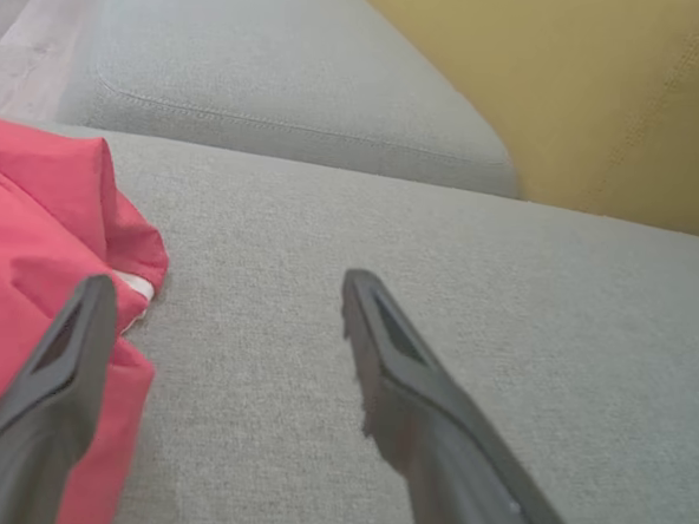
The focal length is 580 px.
1. Please determine whether the spot at pixel (330, 32) is closer to the camera than the spot at pixel (595, 103).
No.
2. What's the depth to the spot at pixel (219, 416)?
I'd estimate 24 cm.
3. Measure the spot at pixel (254, 261) to the spot at pixel (595, 103), straight line.
Roughly 55 cm.
4. Checking: how far is the spot at pixel (254, 261) from my camera right now?
About 33 cm.
5. When you look at this picture and think about how far things are from the camera, which would you say is nearer, the spot at pixel (692, 65) or the spot at pixel (432, 2)?
The spot at pixel (692, 65) is the nearer one.
